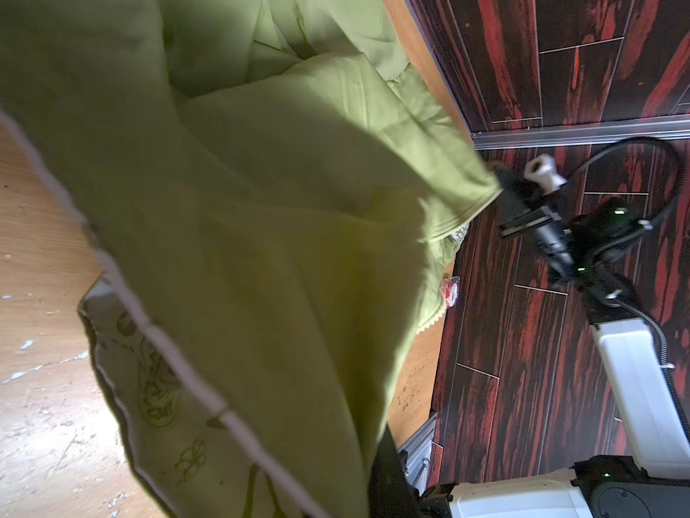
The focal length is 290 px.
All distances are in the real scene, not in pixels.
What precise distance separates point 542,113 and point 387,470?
810 millimetres

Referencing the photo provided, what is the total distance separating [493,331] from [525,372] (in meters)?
0.111

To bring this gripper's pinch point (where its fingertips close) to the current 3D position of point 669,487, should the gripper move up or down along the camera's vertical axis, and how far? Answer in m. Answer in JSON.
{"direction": "down", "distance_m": 0.203}

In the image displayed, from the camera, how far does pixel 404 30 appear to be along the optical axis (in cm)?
41.7

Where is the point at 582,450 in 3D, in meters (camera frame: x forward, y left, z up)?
(0.611, -0.530, -0.398)

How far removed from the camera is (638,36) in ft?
1.349

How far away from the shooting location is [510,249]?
73.7 centimetres

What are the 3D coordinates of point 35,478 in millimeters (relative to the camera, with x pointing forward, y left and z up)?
(170, 172, -115)

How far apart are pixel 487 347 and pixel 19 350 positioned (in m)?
0.820

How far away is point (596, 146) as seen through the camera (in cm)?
65.8

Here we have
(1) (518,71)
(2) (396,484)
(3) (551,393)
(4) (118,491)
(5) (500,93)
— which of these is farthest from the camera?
(3) (551,393)

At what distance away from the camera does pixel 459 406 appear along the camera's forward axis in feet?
2.531

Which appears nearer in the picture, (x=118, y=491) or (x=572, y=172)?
(x=118, y=491)

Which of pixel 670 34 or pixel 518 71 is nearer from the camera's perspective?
pixel 670 34

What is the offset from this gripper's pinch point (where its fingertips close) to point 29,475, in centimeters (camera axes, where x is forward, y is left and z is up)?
(7.6, 17.8, -5.9)

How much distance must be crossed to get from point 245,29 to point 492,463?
924 millimetres

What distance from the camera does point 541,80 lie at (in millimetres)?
545

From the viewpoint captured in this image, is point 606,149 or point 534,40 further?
point 606,149

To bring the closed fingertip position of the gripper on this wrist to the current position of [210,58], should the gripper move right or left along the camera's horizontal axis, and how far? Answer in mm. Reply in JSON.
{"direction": "left", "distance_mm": 91}

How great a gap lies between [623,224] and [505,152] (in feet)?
1.466

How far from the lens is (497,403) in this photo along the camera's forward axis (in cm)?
71.8

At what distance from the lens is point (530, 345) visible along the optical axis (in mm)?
688

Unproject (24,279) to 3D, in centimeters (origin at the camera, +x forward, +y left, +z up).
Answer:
(15.9, 16.4, -1.0)

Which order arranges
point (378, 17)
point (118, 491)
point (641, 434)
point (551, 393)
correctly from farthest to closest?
point (551, 393) → point (641, 434) → point (378, 17) → point (118, 491)

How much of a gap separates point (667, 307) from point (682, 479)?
0.375 m

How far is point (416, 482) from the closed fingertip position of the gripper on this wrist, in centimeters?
83.0

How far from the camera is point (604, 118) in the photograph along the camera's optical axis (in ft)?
2.023
